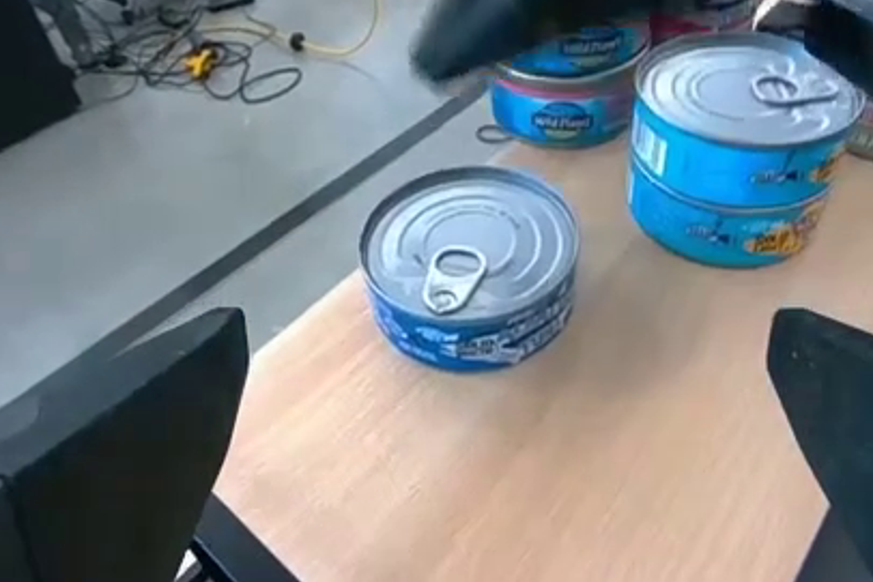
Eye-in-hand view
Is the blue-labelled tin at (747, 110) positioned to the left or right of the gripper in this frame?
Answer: right
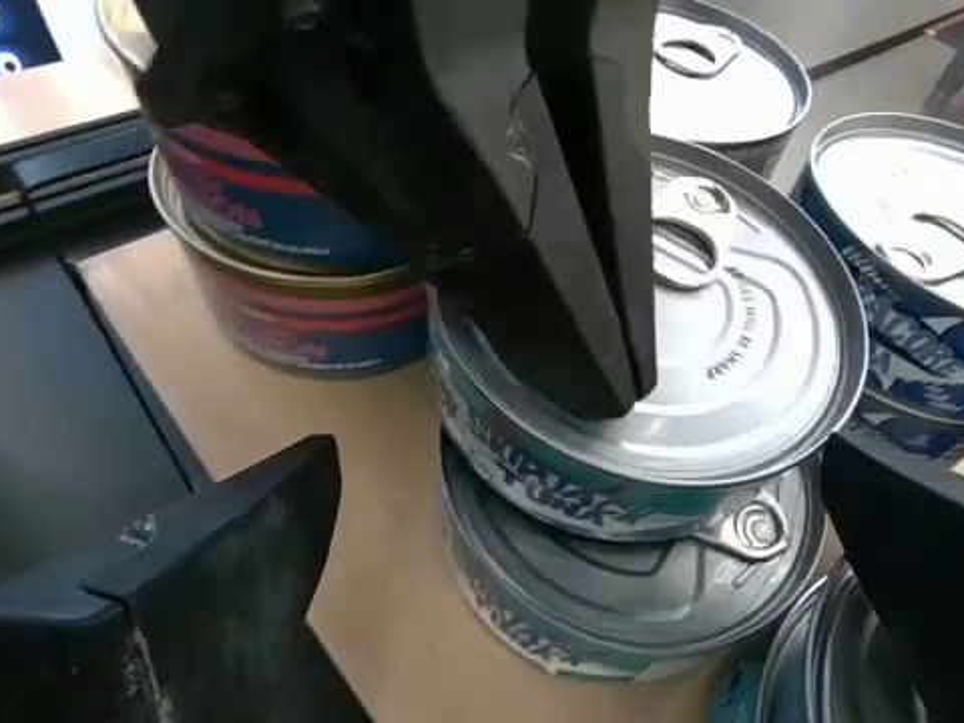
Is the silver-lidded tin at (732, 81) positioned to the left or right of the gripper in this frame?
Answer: right
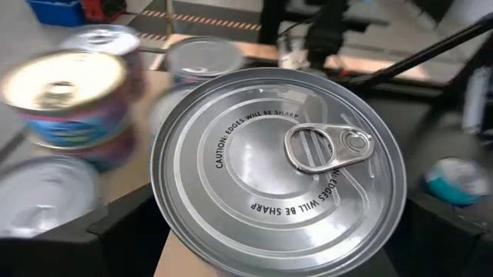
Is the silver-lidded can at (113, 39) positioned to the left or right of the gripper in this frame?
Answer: left
